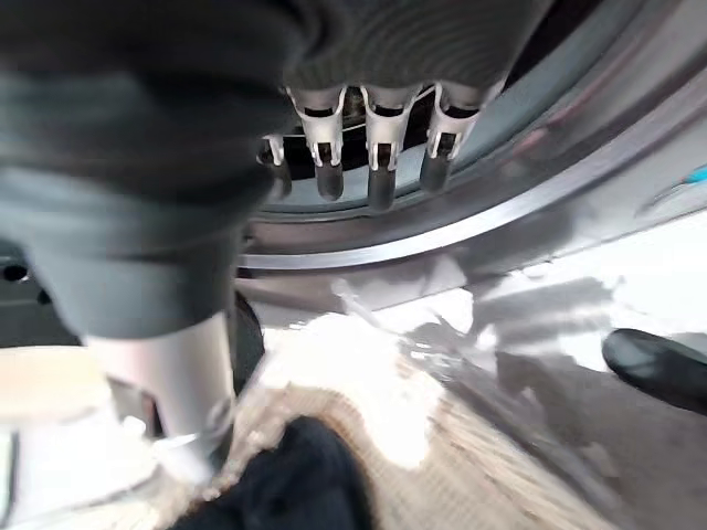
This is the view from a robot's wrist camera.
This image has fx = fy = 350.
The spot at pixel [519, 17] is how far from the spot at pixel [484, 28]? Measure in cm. ~0.7 cm.
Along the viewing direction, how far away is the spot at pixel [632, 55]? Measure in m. ~0.174 m.
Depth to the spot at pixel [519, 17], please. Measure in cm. ~6.4 cm.
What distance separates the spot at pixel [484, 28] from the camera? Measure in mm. ~64 mm.
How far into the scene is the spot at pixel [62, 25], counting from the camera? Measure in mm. ~37 mm.
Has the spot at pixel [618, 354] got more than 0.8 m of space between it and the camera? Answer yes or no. No.
